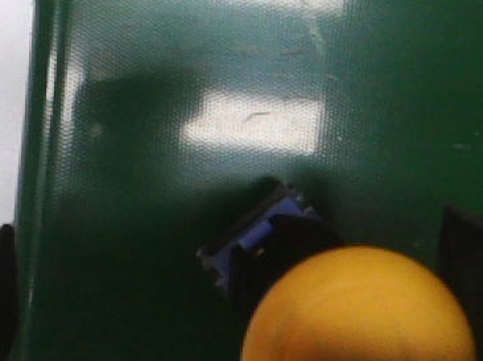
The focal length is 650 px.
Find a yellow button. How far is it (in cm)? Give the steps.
Position in the image: (359, 357)
Endpoints: (243, 353), (474, 353)
Apparent span = 474 − 243 = 231 px
Real span ≈ 3.6 cm
Depth = focal length × real span / apparent span = 650 × 3.6 / 231 = 10.1 cm
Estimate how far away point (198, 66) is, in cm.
17.3
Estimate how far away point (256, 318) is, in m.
0.103
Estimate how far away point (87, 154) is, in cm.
17.1
